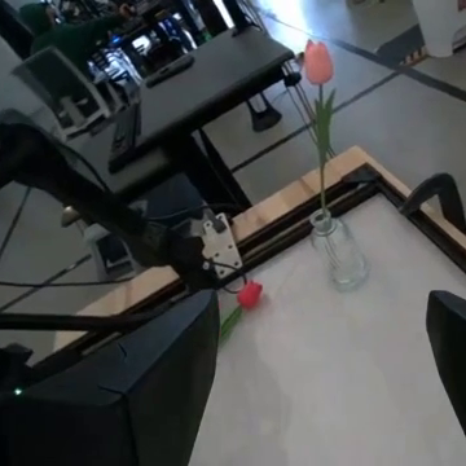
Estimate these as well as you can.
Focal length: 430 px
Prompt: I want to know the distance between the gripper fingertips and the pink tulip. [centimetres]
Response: 41.7 centimetres from the fingertips.

